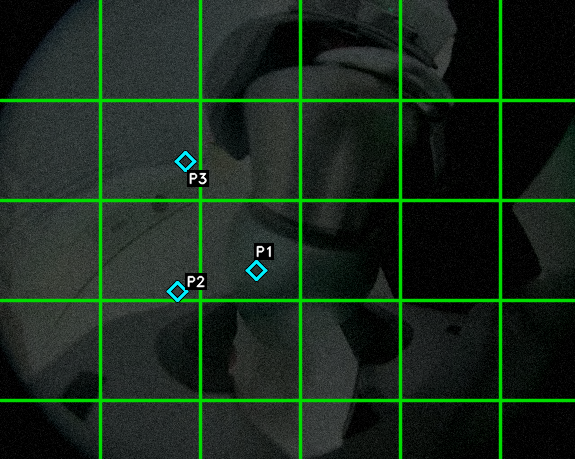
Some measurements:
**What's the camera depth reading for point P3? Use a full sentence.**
Measured from the camera, point P3 is 44.6 centimetres away.

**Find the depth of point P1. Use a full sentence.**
Looking through the camera, point P1 is about 4.6 centimetres away.

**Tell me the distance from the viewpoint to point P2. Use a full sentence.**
Point P2 has a depth from the camera of 9.8 centimetres.

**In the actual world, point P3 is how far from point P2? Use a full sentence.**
The vector from point P3 to point P2 has a length of 58.1 centimetres.

